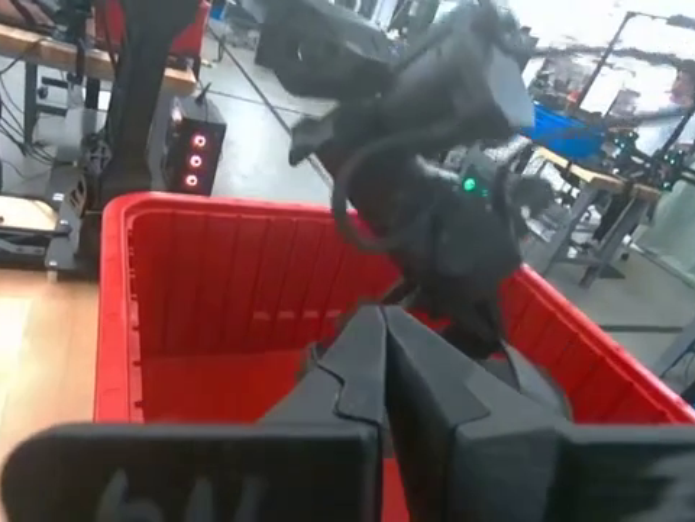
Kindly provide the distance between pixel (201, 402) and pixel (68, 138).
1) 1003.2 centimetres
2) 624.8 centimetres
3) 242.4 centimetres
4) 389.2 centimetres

3) 242.4 centimetres

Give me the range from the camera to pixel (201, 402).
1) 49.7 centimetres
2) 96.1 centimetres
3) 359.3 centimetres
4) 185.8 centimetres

1) 49.7 centimetres

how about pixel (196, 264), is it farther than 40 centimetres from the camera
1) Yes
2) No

1) Yes

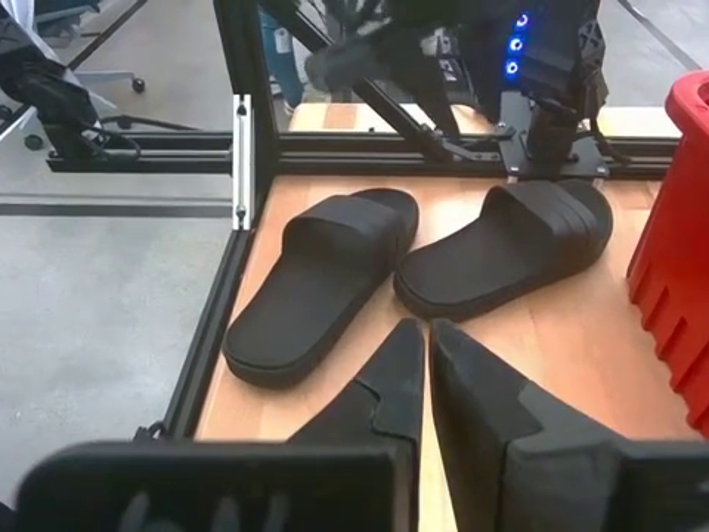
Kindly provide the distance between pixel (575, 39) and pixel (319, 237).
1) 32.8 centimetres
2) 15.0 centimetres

1) 32.8 centimetres

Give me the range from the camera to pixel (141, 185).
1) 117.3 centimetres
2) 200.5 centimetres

2) 200.5 centimetres

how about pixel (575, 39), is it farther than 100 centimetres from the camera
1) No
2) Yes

1) No

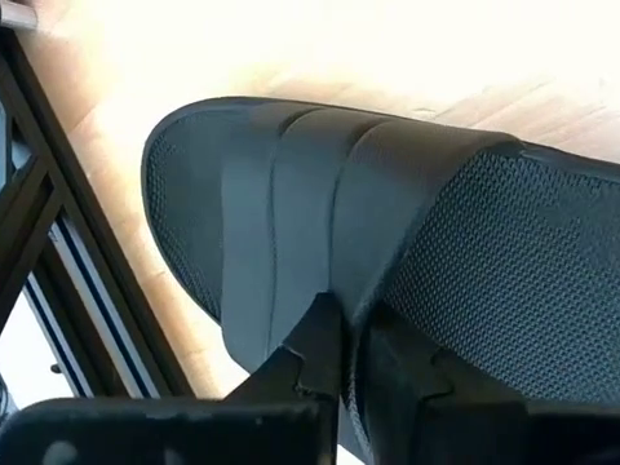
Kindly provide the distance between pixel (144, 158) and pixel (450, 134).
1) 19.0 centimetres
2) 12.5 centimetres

2) 12.5 centimetres

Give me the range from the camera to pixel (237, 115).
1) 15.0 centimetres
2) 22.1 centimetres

1) 15.0 centimetres

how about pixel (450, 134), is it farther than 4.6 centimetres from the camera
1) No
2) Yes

2) Yes

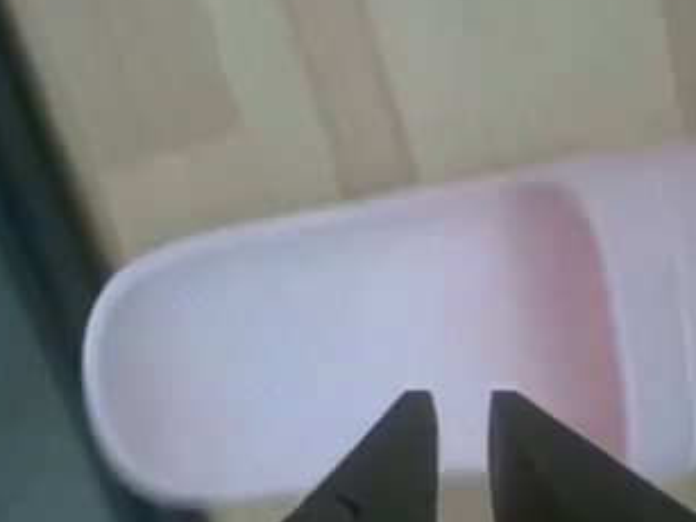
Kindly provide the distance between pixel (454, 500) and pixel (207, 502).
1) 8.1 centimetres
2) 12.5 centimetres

1) 8.1 centimetres

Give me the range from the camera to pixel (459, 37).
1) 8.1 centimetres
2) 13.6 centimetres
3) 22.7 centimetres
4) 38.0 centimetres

3) 22.7 centimetres

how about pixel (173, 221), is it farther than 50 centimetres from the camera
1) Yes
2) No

2) No

